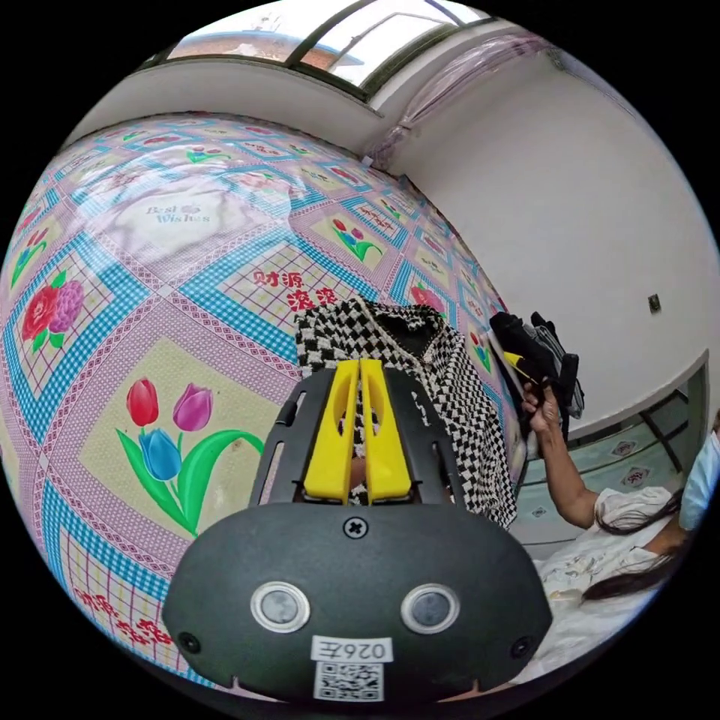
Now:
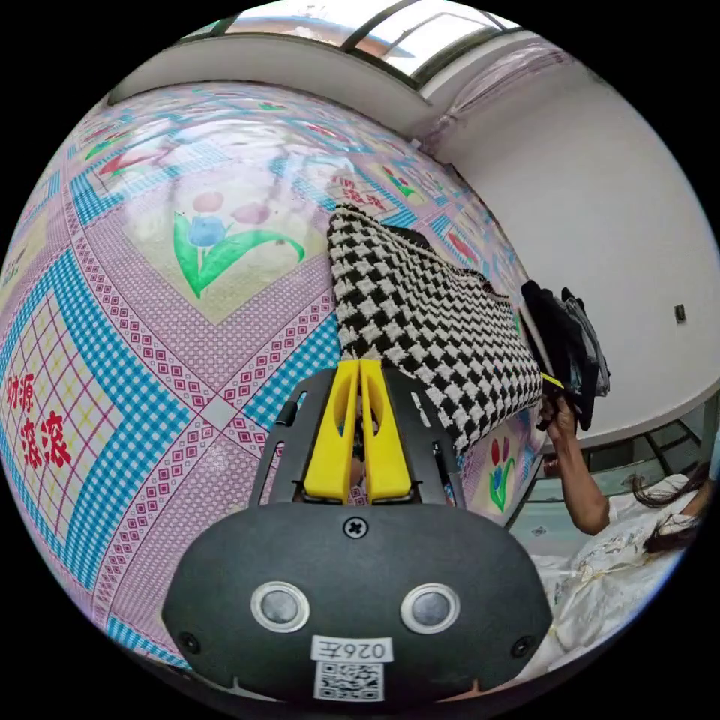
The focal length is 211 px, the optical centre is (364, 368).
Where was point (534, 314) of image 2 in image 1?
[503, 345]
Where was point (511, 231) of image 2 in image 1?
[473, 240]
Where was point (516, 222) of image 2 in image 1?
[477, 230]
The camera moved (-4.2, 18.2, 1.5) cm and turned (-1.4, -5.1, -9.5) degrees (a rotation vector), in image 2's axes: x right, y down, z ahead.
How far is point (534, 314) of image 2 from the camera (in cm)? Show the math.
In image 1: (503, 345)
Lens distortion: too large to triangulate
Depth by eye ≈ 58.5 cm
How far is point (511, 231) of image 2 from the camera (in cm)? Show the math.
In image 1: (473, 240)
Lens distortion: too large to triangulate
Depth by eye ≈ 99.0 cm
